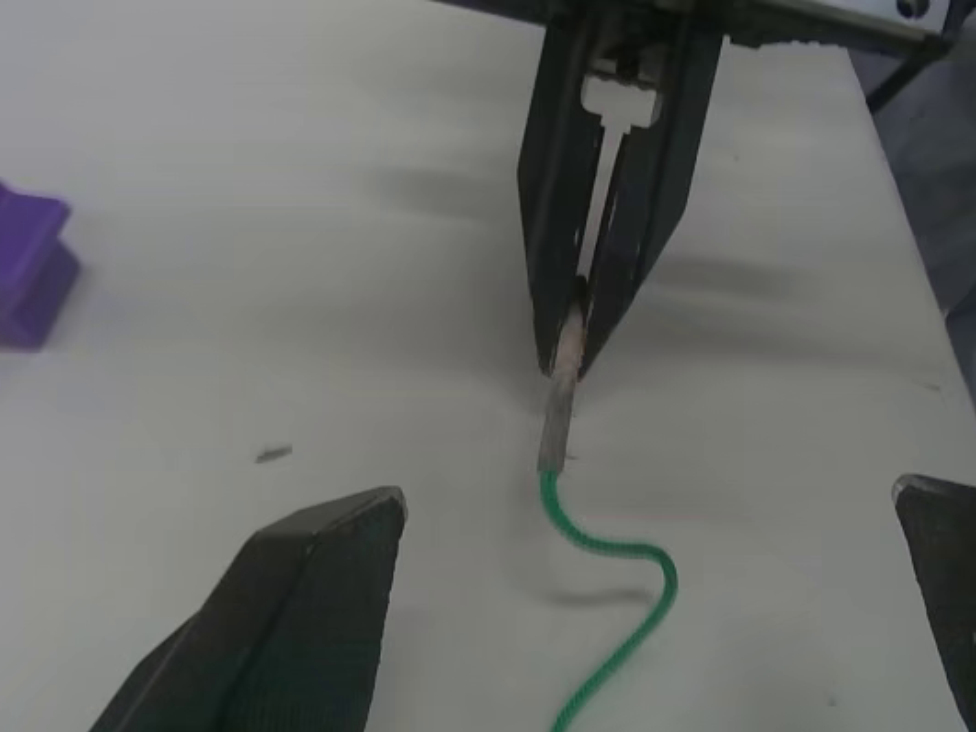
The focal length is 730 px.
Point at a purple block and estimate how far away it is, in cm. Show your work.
Pixel: (37, 265)
Edge pixels: (38, 197), (38, 346)
Span in pixels = 346 − 197 = 149 px
Physical span ≈ 3.3 cm
Distance = focal length × physical span ÷ span in pixels = 730 × 3.3 ÷ 149 = 16.2 cm
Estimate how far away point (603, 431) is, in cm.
16.2
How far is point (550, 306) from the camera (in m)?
0.145
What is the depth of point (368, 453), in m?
0.155
